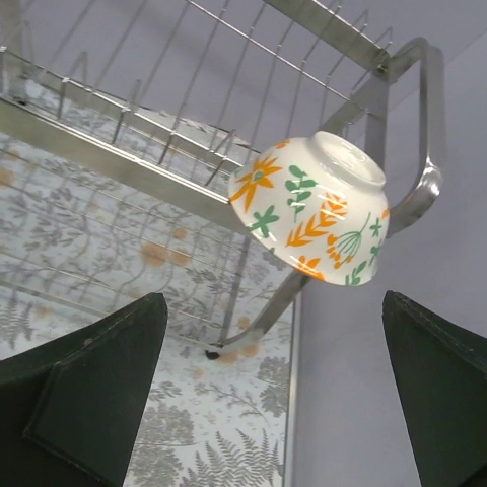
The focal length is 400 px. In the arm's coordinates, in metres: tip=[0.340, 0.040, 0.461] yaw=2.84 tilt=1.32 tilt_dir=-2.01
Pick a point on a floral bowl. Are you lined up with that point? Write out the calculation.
Floral bowl: at (309, 198)
Going straight down, the gripper lands at: (113, 384)
Gap right in the picture ≈ 0.042 m
Gap up in the picture ≈ 0.075 m
Picture right, in the arm's axes = (cos(yaw), sin(yaw)) = (cos(2.84), sin(2.84)) = (-0.955, 0.297)
Picture up, in the arm's axes = (-sin(yaw), cos(yaw)) = (-0.297, -0.955)
Move = gap right * picture right + gap up * picture up = 0.042 * (-0.955, 0.297) + 0.075 * (-0.297, -0.955) = (-0.062, -0.059) m
Target = tip + move = (0.340, 0.040) + (-0.062, -0.059) = (0.278, -0.019) m
Distance to move = sqrt((-0.062)^2 + (-0.059)^2) = 0.086 m
Lined up (within 0.02 m)? 0.086 >= 0.02, so no
